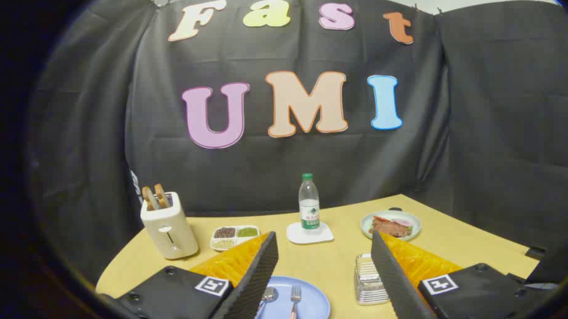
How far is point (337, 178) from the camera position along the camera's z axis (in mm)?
891

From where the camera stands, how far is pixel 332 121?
848mm

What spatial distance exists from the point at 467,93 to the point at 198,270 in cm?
121.0

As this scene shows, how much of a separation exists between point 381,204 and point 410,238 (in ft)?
1.03

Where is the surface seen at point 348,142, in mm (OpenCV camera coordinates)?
(283, -89, 868)

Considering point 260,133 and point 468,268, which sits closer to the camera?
point 468,268

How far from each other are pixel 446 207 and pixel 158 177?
1.55 metres

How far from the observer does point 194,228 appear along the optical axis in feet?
2.25

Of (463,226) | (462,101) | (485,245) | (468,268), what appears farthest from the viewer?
(462,101)

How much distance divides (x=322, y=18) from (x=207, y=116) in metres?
0.77

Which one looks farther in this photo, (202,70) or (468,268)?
(202,70)

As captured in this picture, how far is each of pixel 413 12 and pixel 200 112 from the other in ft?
4.59

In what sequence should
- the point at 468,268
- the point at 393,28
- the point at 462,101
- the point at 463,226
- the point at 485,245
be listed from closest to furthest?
the point at 468,268, the point at 485,245, the point at 463,226, the point at 462,101, the point at 393,28

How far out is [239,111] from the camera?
0.83m

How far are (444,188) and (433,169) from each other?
0.509 feet

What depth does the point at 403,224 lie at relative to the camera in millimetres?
534

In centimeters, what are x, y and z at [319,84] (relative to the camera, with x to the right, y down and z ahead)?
(14.0, -37.5, 82.0)

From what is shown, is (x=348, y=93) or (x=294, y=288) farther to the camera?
(x=348, y=93)

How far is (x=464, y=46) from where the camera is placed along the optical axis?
1.902 feet

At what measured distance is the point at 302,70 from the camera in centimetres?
80.7

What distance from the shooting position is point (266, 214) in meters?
0.90

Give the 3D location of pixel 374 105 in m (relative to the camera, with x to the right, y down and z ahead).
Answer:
(0.409, -0.291, 0.845)

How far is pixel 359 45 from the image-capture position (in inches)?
31.12
